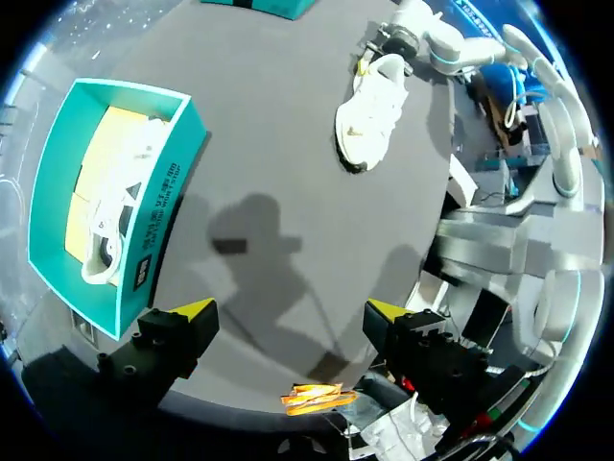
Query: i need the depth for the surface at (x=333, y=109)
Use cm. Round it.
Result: The depth is 37 cm.
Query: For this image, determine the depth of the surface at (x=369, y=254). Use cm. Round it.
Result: About 44 cm from the camera.
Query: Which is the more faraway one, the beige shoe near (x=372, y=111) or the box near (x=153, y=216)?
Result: My answer is the beige shoe.
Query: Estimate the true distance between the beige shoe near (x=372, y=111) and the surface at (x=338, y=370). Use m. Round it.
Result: Straight line: 0.63 m.
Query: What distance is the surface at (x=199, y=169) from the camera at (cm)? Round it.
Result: Depth: 32 cm.
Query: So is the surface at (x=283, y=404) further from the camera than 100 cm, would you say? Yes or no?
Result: No.
